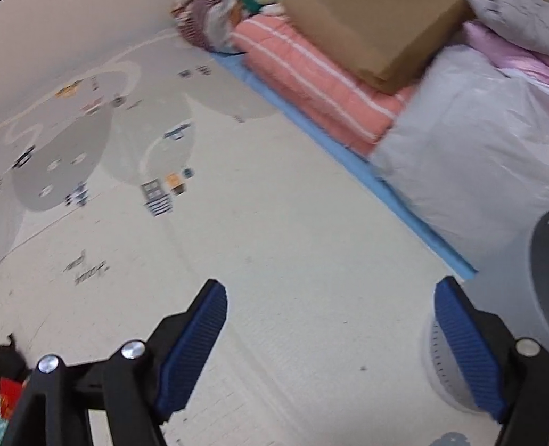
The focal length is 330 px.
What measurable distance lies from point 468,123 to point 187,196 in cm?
55.8

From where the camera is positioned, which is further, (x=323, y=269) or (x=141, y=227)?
(x=141, y=227)

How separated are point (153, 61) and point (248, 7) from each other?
0.42 metres

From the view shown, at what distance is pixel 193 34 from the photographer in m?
1.07

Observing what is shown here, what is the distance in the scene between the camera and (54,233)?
25.47 inches

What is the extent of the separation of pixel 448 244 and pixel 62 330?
2.597 ft

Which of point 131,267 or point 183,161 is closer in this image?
point 131,267

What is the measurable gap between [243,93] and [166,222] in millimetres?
458

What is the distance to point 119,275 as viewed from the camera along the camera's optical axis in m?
0.59

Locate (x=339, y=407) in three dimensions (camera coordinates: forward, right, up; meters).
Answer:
(0.442, 0.089, -0.287)

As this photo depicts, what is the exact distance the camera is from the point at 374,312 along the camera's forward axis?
0.53 metres

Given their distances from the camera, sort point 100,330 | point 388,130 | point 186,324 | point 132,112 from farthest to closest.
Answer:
point 132,112 > point 388,130 > point 100,330 > point 186,324

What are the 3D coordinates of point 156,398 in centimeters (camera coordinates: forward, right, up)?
(7.0, -3.1, -4.3)

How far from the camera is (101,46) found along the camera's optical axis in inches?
45.43

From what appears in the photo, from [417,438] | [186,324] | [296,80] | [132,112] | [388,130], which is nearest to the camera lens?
[186,324]

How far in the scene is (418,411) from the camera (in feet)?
1.38

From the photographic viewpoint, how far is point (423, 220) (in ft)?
1.92

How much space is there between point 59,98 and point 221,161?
856 millimetres

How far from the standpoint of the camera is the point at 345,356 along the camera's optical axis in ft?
1.60

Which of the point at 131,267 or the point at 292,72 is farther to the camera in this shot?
the point at 292,72

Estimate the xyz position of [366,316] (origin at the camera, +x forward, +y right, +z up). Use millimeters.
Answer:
(524, 151, -160)

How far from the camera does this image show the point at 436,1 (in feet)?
1.54

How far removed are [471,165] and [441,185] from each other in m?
0.07
